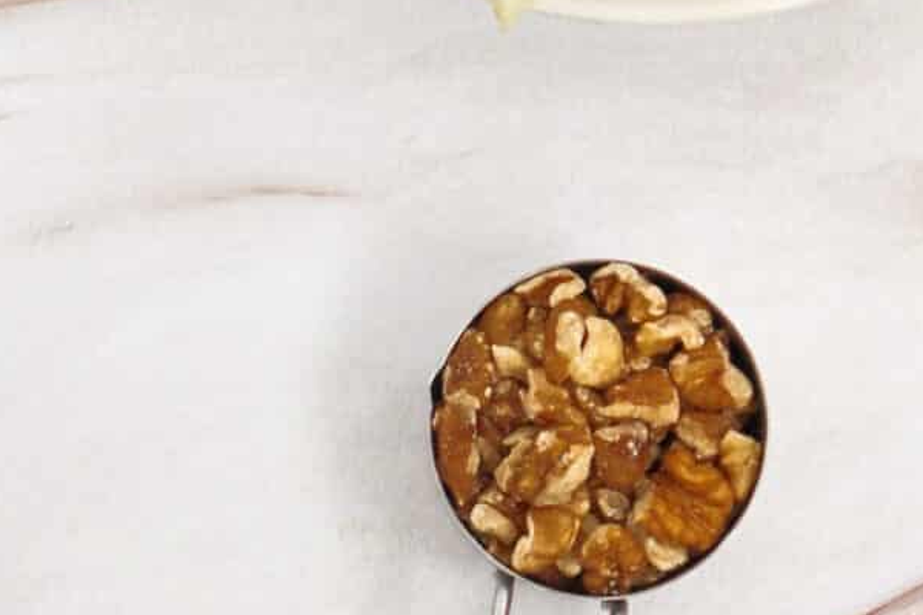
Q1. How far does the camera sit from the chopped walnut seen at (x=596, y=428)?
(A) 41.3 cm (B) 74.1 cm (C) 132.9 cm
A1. (B)

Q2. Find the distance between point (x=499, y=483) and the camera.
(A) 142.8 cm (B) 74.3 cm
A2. (B)

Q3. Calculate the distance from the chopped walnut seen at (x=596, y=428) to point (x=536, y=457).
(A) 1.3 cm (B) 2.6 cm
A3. (A)

